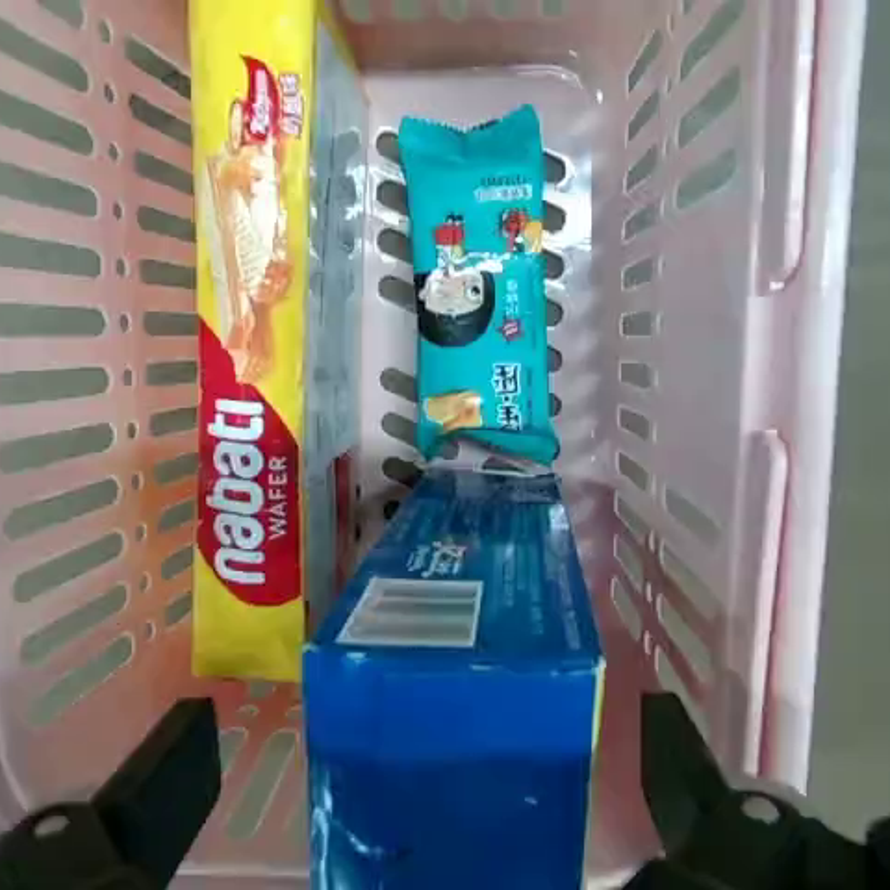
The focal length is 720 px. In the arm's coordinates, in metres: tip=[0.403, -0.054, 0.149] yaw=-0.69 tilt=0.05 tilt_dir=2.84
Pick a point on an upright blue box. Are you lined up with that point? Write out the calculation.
Upright blue box: at (455, 686)
Where the gripper would land: (436, 699)
Gap right in the picture ≈ 0.007 m
Gap up in the picture ≈ 0.017 m
Picture right, in the arm's axes = (cos(yaw), sin(yaw)) = (cos(-0.69), sin(-0.69)) = (0.771, -0.637)
Picture up, in the arm's axes = (-sin(yaw), cos(yaw)) = (0.637, 0.771)
Move = gap right × picture right + gap up × picture up = 0.007 × (0.771, -0.637) + 0.017 × (0.637, 0.771) = (0.016, 0.009) m
New position = tip + move = (0.403, -0.054) + (0.016, 0.009) = (0.419, -0.045) m
Length of the move = √(0.016² + 0.009²) = 0.018 m
Lined up (within 0.02 m)? 0.018 < 0.02, so yes
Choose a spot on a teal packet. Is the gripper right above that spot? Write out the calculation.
Teal packet: at (477, 306)
Where the gripper would land: (436, 699)
Gap right in the picture ≈ 0.005 m
Gap up in the picture ≈ 0.090 m
Picture right, in the arm's axes = (cos(yaw), sin(yaw)) = (cos(-0.69), sin(-0.69)) = (0.771, -0.637)
Picture up, in the arm's axes = (-sin(yaw), cos(yaw)) = (0.637, 0.771)
Move = gap right × picture right + gap up × picture up = 0.005 × (0.771, -0.637) + 0.090 × (0.637, 0.771) = (0.061, 0.066) m
New position = tip + move = (0.403, -0.054) + (0.061, 0.066) = (0.464, 0.012) m
Length of the move = √(0.061² + 0.066²) = 0.090 m
Lined up (within 0.02 m)? 0.090 ≥ 0.02, so no
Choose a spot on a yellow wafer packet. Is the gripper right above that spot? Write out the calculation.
Yellow wafer packet: at (253, 373)
Where the gripper would land: (436, 699)
Gap right in the picture ≈ -0.054 m
Gap up in the picture ≈ 0.070 m
Picture right, in the arm's axes = (cos(yaw), sin(yaw)) = (cos(-0.69), sin(-0.69)) = (0.771, -0.637)
Picture up, in the arm's axes = (-sin(yaw), cos(yaw)) = (0.637, 0.771)
Move = gap right × picture right + gap up × picture up = -0.054 × (0.771, -0.637) + 0.070 × (0.637, 0.771) = (0.003, 0.088) m
New position = tip + move = (0.403, -0.054) + (0.003, 0.088) = (0.406, 0.034) m
Length of the move = √(0.003² + 0.088²) = 0.088 m
Lined up (within 0.02 m)? 0.088 ≥ 0.02, so no
